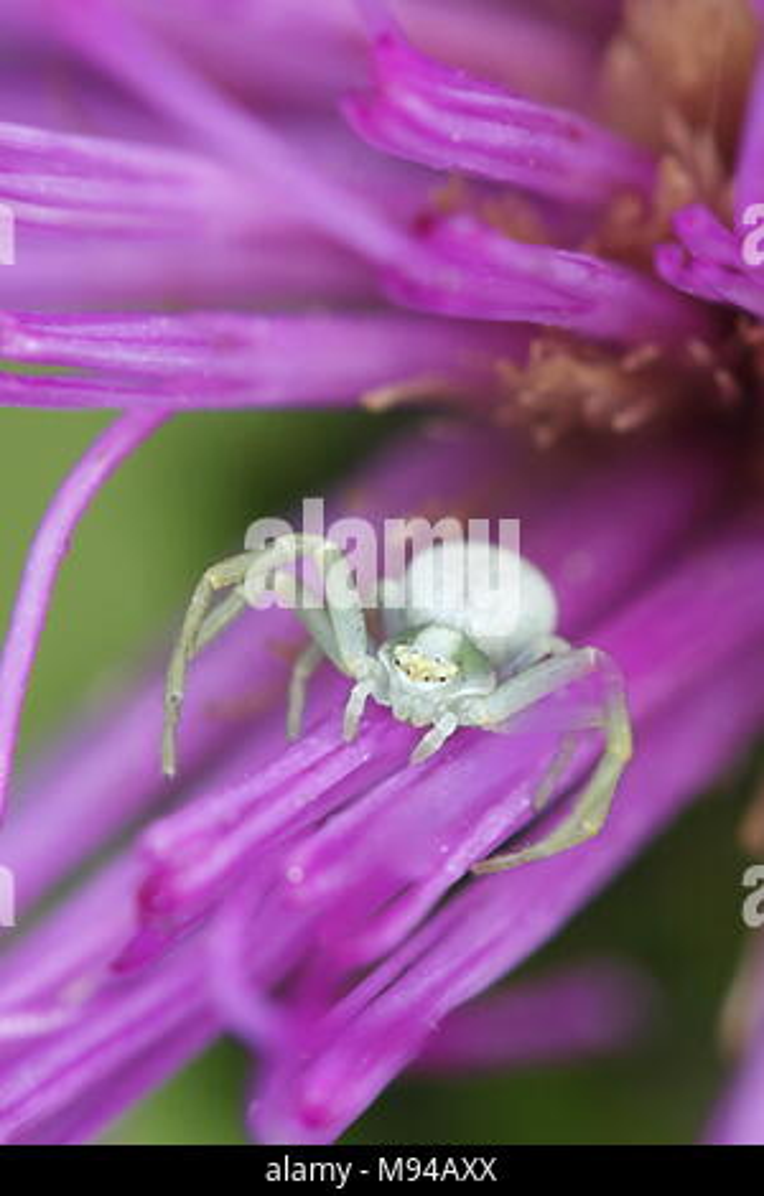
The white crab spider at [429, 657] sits 9 centimetres from the camera.
